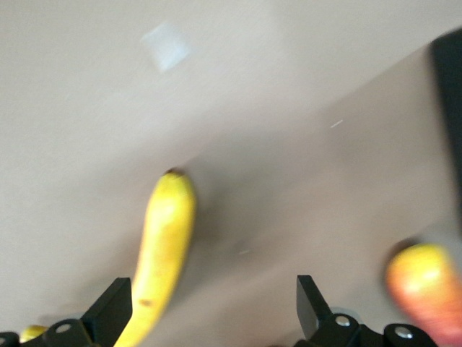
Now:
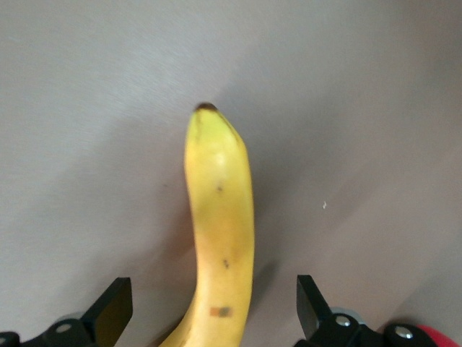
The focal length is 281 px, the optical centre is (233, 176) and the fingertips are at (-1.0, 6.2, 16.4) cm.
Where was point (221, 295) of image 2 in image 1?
[149, 293]
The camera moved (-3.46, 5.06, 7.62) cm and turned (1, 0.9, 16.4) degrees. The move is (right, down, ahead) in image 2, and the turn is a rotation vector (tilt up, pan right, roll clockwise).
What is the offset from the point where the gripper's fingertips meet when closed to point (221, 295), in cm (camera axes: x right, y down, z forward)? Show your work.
Match in image 1: (149, 293)
Lens distortion: small
Corrected for the turn = (149, 293) rotated by (-1, -0.9, -16.4) degrees = (181, 319)
Parallax in x = 181 − 221 = -40 px
Pixels from centre = 181 − 233 = -52 px
Depth = (focal length × move right − pixels from centre × move ahead) ÷ parallax = (281 × (-3.46) − (-52) × 7.62) ÷ (-40) = (-972.26 − (-396.24)) ÷ (-40) = -576.02 ÷ (-40) = 14.4 cm
Right of the camera = (x − centre x) × depth ÷ focal length = (221 − 233) × 14.4 ÷ 281 = -0.6 cm
Down from the camera = (y − centre y) × depth ÷ focal length = (295 − 176) × 14.4 ÷ 281 = 6.1 cm
Offset = (right, down, depth) − fingertips = (-0.6, 6.1, 14.4) − (-1.0, 6.2, 16.4) = (0.4, -0.1, -2.0) cm
Would the fingertips close on that exact spot? yes
